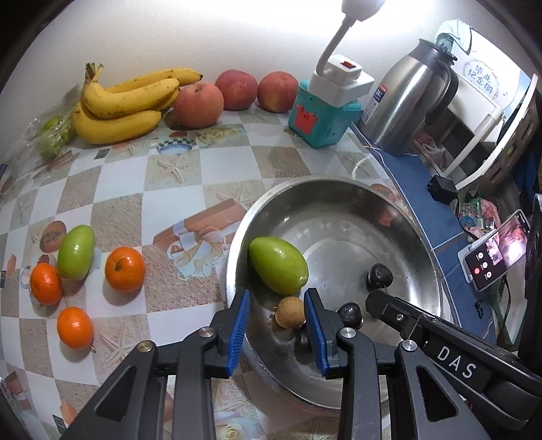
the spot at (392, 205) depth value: 22.1 centimeters
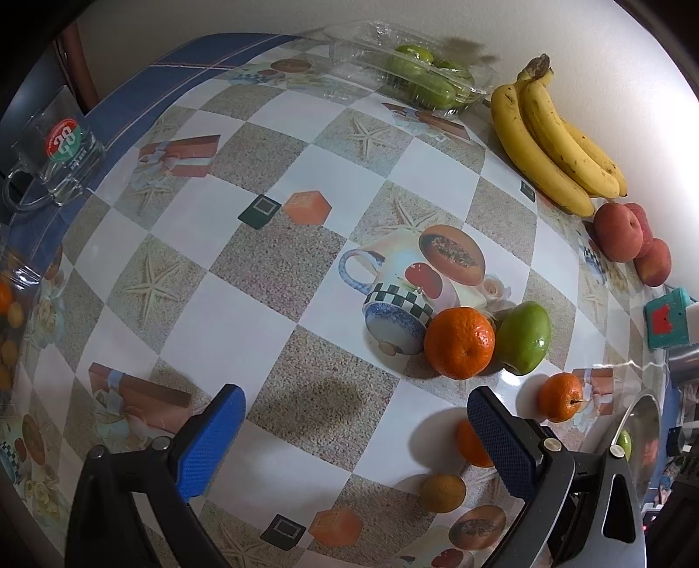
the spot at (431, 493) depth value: 11.8 centimeters
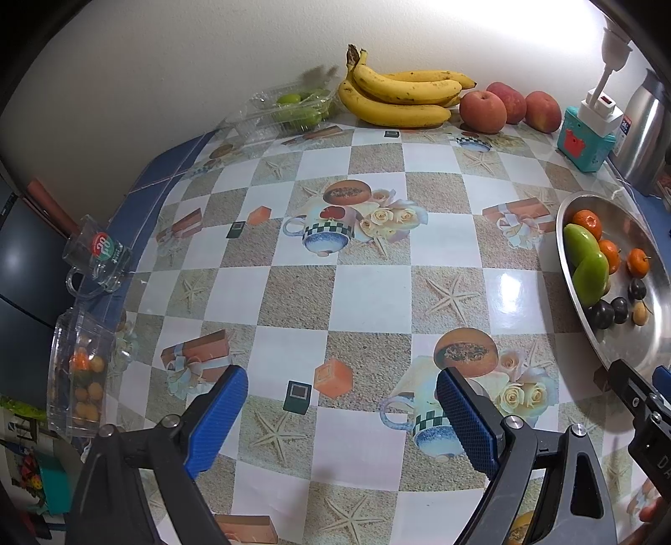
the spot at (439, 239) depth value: 22.5 centimeters
